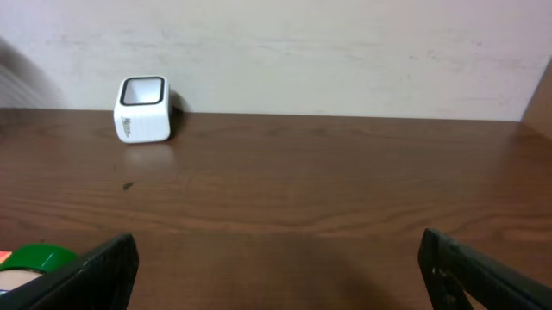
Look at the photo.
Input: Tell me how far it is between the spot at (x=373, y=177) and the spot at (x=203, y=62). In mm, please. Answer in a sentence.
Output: distance from the spot at (x=373, y=177) to the spot at (x=203, y=62) is roughly 392mm
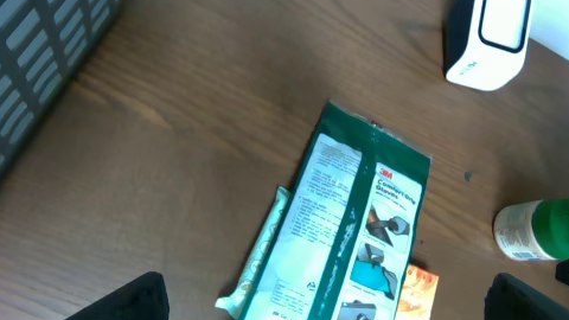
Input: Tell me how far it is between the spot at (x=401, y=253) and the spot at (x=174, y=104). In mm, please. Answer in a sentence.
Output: distance from the spot at (x=401, y=253) to the spot at (x=174, y=104) is roughly 268mm
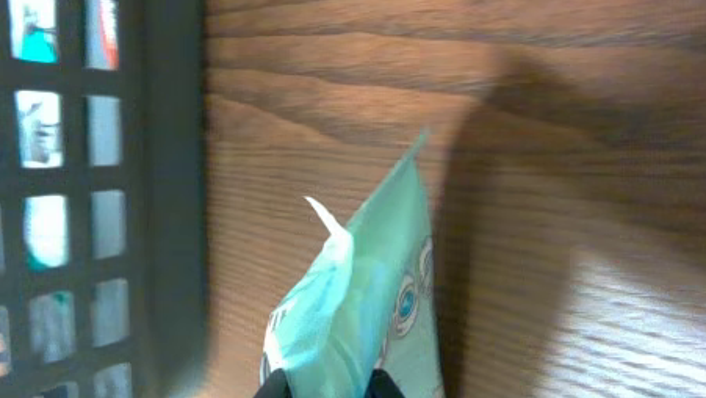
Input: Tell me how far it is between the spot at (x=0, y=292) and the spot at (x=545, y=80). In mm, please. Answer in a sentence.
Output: distance from the spot at (x=0, y=292) to the spot at (x=545, y=80) is roughly 181mm
